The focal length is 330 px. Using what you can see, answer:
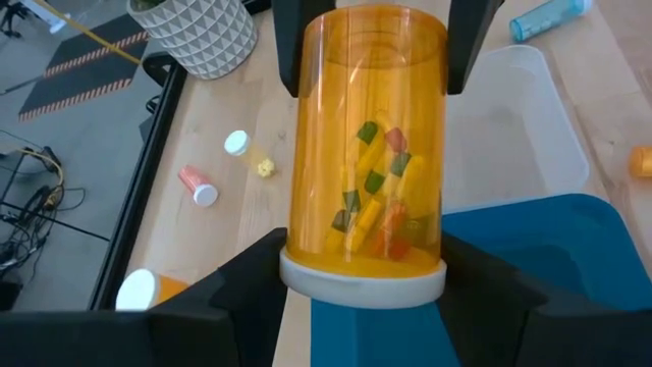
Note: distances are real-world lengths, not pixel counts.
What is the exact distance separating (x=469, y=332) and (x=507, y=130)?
260 millimetres

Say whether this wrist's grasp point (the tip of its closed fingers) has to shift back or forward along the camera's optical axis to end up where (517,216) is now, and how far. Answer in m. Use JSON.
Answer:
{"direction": "forward", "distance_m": 0.101}

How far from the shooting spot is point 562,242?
23.3cm

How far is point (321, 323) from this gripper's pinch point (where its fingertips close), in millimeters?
134

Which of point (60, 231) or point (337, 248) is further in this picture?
point (60, 231)

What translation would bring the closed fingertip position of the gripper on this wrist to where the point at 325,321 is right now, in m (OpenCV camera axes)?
(-0.012, 0.074, 0.118)

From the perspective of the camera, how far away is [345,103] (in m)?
0.078

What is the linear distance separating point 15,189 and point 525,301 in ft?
10.850

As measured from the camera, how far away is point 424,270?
0.077 m

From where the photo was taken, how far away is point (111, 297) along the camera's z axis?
1.237 feet

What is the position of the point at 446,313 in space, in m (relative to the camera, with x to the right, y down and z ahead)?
(0.032, 0.035, 0.090)

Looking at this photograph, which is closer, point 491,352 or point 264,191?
point 491,352

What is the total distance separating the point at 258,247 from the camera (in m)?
0.089

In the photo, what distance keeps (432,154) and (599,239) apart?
17.2 centimetres

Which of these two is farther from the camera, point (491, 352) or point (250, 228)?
point (250, 228)

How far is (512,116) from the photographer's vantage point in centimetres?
29.4

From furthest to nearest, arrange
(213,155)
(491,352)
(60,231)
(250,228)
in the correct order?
1. (60,231)
2. (213,155)
3. (250,228)
4. (491,352)

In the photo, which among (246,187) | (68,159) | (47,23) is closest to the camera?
(246,187)

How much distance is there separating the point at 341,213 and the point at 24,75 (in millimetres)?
4762

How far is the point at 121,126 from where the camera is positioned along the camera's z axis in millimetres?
2233

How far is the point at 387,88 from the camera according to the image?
0.077m

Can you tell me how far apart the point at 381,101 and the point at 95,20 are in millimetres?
4393

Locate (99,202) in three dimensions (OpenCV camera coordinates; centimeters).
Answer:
(-137.5, 9.6, 195.9)

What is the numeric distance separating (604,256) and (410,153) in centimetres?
18.4

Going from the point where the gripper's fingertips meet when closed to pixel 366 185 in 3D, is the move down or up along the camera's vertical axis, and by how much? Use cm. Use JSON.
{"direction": "up", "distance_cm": 1.9}

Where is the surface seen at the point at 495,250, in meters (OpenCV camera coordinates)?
(0.128, 0.049, 0.252)

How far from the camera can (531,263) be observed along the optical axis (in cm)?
23.9
